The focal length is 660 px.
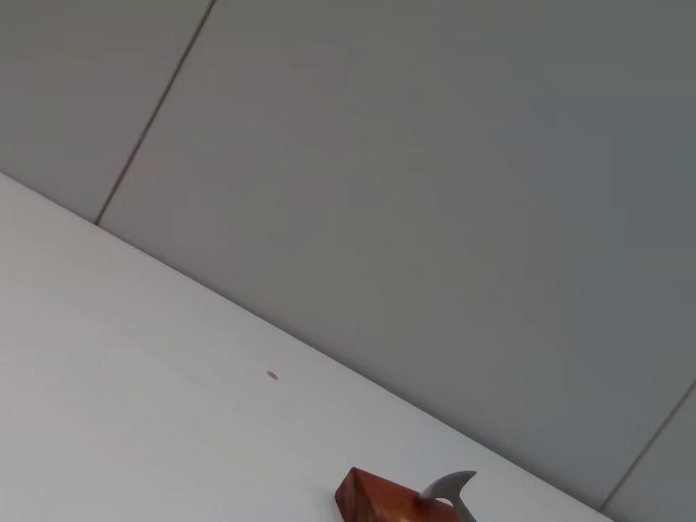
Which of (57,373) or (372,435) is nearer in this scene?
(57,373)

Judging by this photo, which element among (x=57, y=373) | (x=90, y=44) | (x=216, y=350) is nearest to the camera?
(x=57, y=373)

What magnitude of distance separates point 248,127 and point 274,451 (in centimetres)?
21.1

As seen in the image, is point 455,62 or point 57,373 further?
point 455,62

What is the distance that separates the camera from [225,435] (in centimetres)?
26.6

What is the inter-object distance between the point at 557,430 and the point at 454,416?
0.07 metres

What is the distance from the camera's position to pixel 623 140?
421mm

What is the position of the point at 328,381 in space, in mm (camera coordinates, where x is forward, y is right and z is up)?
(399, -11, -72)

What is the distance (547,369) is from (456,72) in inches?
8.05

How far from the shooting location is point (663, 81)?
414 millimetres

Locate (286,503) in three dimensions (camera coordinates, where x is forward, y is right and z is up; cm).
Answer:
(24.3, -2.2, -8.8)

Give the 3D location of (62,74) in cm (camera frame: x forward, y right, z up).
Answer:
(39.8, -16.9, 11.1)

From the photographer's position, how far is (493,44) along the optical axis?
405 mm

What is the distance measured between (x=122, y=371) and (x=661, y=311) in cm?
34.7

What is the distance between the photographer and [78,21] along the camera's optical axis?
0.39 m

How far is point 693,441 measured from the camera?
1.532 feet

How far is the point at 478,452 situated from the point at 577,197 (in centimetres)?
17.7

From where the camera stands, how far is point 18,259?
0.31m

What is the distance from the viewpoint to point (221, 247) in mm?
425

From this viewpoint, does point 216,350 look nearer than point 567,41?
Yes

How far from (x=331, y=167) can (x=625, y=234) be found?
194 millimetres

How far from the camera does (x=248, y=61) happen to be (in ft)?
1.32

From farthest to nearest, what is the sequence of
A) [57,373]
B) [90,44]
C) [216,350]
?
[90,44] > [216,350] > [57,373]
